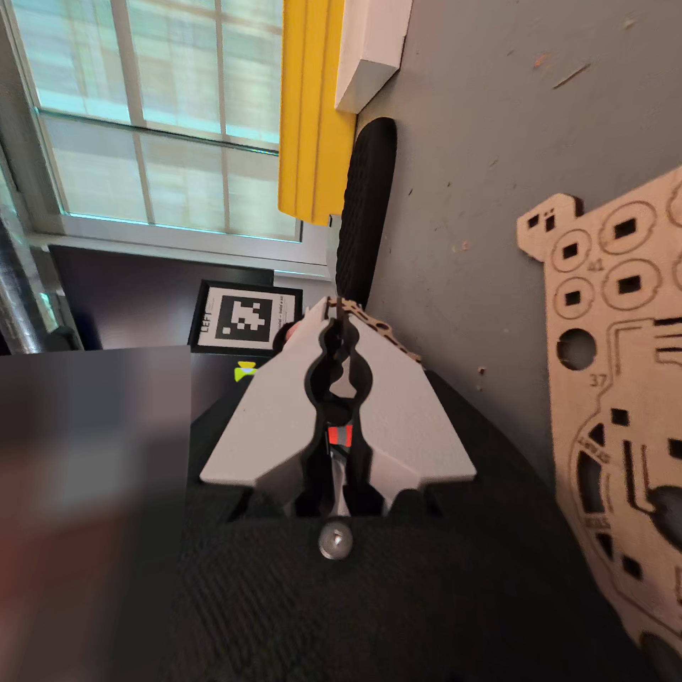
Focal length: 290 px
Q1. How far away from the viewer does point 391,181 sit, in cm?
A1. I'd say 23.3 cm.

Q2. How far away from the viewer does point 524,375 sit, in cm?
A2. I'd say 9.1 cm.

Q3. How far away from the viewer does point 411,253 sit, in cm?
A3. I'd say 18.6 cm.

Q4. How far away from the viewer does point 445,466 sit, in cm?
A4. I'd say 6.6 cm.

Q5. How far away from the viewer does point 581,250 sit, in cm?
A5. I'd say 7.0 cm.

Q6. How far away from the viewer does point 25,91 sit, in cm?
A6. I'd say 203.6 cm.

